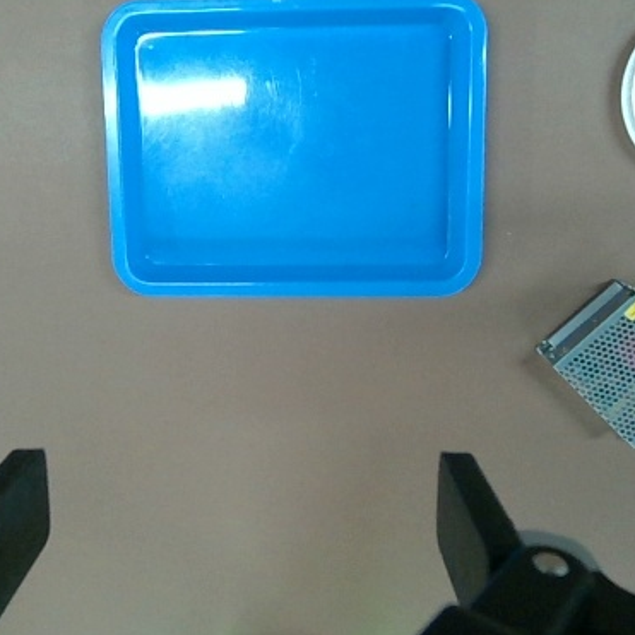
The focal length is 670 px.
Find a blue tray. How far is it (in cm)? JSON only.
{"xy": [296, 136], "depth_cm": 60.9}
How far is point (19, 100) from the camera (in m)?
0.619
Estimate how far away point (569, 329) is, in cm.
61.0
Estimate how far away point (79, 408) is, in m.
0.663
